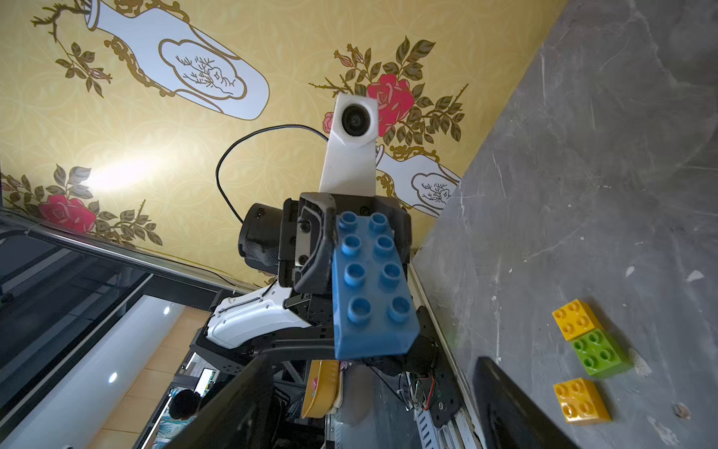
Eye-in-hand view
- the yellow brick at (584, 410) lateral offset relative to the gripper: Right by 20.2 cm.
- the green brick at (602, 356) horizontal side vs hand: Right.
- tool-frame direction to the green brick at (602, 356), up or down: Down.
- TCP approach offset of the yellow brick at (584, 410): 7.8 cm.
